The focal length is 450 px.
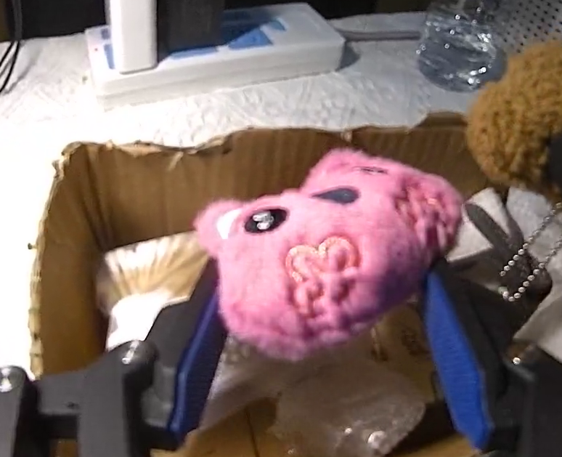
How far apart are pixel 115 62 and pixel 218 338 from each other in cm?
21.7

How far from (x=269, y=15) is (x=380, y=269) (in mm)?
287

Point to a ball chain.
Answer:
(534, 254)

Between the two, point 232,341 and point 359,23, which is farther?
point 359,23

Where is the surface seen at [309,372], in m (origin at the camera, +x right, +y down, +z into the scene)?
(0.008, 0.045, 0.133)

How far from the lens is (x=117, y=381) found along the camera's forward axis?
2.94 inches

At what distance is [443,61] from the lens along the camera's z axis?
326 millimetres

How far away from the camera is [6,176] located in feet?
0.719

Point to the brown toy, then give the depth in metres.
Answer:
(531, 123), 0.099 metres

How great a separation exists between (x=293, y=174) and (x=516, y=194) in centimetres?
10.0

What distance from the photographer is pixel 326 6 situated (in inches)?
34.31

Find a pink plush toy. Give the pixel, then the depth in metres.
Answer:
(327, 254), 0.100 metres

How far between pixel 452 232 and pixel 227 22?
26.0 cm

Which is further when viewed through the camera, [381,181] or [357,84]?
[357,84]

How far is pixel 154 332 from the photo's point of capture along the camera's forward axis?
0.091 meters

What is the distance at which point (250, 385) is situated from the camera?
0.128 m

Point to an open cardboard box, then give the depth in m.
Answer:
[73, 196], 0.153 m

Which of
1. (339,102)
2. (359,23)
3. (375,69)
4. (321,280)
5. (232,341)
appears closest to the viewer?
(321,280)

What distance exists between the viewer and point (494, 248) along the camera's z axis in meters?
0.193

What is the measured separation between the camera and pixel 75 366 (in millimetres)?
132

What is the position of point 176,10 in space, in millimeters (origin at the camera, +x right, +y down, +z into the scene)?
(-67, -132, 247)

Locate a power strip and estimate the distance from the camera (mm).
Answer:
(218, 51), 279 mm
